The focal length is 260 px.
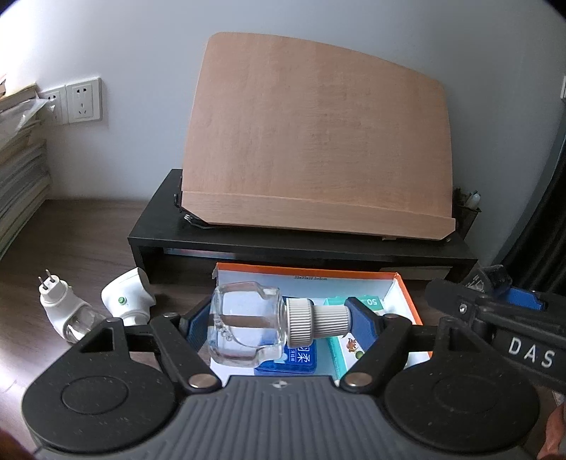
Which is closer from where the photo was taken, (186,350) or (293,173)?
(186,350)

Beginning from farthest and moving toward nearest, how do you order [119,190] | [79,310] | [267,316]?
[119,190]
[79,310]
[267,316]

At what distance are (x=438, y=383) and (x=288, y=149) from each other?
298 millimetres

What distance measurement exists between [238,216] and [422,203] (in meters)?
0.255

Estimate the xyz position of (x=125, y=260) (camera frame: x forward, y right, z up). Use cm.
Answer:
(33.4, -22.7, -2.8)

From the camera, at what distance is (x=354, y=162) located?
321 mm

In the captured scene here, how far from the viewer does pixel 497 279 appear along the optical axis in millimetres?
126

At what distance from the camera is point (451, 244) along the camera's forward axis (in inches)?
13.78

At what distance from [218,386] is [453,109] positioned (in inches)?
22.41

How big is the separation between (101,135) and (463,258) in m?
0.650

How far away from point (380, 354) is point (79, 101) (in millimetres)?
560

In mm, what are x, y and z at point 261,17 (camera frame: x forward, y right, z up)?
(297, -32, 345)

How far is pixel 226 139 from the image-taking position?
29.8 centimetres

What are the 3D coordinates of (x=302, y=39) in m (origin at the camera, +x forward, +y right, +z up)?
(0.297, 0.029, 0.289)

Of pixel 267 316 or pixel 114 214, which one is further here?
pixel 114 214

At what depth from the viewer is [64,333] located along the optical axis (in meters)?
0.195

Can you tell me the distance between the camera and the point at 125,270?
321 mm

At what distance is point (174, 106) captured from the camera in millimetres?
373

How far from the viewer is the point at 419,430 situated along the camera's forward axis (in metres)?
0.039

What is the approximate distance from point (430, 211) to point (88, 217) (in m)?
0.580

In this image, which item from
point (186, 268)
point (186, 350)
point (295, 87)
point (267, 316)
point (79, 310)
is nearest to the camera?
point (186, 350)

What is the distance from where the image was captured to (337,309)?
0.134 meters

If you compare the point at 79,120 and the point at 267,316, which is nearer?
the point at 267,316
